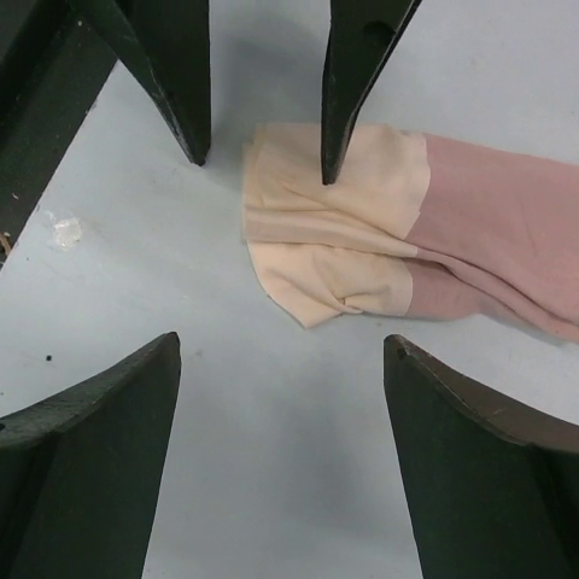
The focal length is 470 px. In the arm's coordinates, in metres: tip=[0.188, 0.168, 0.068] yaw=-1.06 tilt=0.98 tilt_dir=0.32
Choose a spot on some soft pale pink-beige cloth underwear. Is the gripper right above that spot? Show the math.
Soft pale pink-beige cloth underwear: at (434, 228)
Going straight down, the gripper lands at: (244, 340)
Offset right in the image ≈ 0.084 m
Offset up in the image ≈ 0.049 m
Image right, in the arm's axes = (cos(yaw), sin(yaw)) = (cos(-1.06), sin(-1.06)) = (0.489, -0.872)
Image up, in the arm's axes = (-sin(yaw), cos(yaw)) = (0.872, 0.489)
Move = offset right × image right + offset up × image up = 0.084 × (0.489, -0.872) + 0.049 × (0.872, 0.489) = (0.084, -0.049) m
Goal = tip + move = (0.188, 0.168) + (0.084, -0.049) = (0.272, 0.119) m
Distance to move = √(0.084² + (-0.049)²) = 0.097 m
Lined up (within 0.02 m)? 0.097 ≥ 0.02, so no
